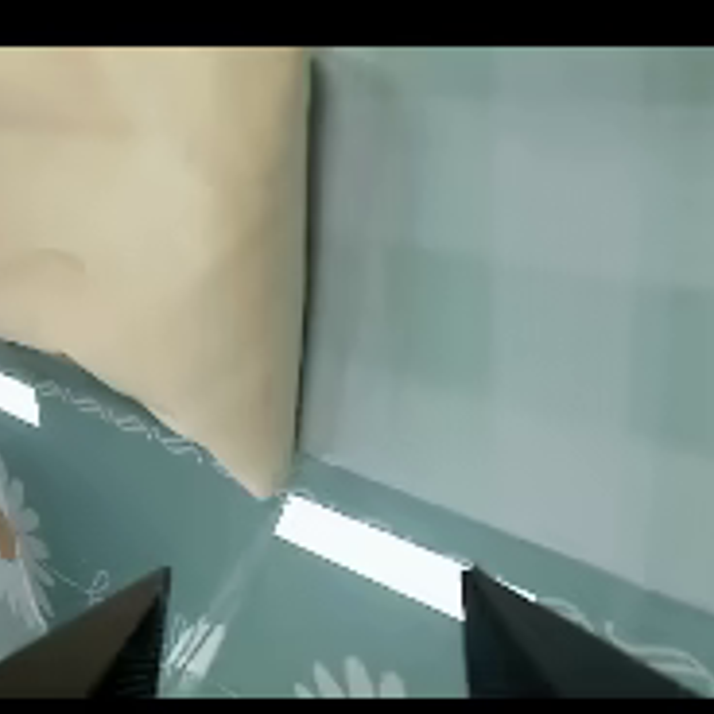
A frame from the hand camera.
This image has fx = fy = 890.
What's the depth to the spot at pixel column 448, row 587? Roughly 28.2 centimetres.
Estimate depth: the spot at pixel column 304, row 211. Roughly 27.2 centimetres.
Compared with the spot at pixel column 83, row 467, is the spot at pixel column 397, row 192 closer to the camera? Yes.
